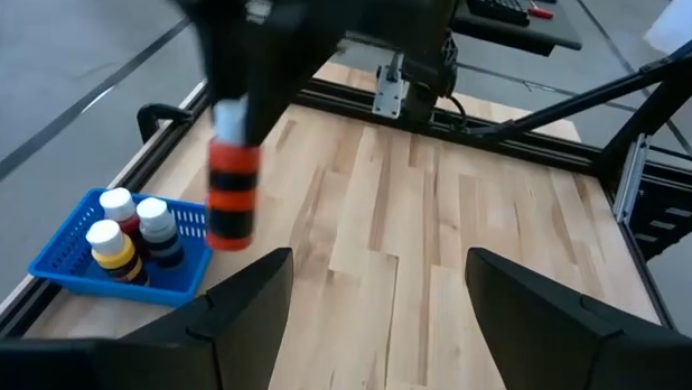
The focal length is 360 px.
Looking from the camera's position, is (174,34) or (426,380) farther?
(174,34)

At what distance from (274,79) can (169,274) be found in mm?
315

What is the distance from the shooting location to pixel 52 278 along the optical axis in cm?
34.1

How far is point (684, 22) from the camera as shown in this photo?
10.365ft

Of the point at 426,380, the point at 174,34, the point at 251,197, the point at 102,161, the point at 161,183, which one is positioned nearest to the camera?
the point at 251,197

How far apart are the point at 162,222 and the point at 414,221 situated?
329 millimetres

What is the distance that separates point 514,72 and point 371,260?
109.95 inches

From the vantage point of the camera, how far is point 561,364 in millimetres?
66

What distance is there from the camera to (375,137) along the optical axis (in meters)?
0.65

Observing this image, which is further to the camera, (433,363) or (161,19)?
(161,19)

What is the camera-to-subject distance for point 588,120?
2.29 m

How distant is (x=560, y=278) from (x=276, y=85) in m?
0.48

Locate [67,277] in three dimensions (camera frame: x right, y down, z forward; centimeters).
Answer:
(-26.2, 7.8, 34.0)

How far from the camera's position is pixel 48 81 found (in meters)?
1.94

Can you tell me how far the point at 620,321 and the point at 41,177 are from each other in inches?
78.31

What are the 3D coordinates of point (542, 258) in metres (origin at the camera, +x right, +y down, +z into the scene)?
(0.284, 0.091, 0.517)

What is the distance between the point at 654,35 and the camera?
11.062 ft

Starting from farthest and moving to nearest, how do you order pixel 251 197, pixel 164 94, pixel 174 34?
1. pixel 174 34
2. pixel 164 94
3. pixel 251 197

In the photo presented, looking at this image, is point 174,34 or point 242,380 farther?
point 174,34

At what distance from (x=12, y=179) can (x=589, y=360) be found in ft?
6.66

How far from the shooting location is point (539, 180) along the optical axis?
24.96 inches

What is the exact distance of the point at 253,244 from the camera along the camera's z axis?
46.2 cm

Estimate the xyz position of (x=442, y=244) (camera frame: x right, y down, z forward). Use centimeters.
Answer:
(13.6, 7.0, 50.7)
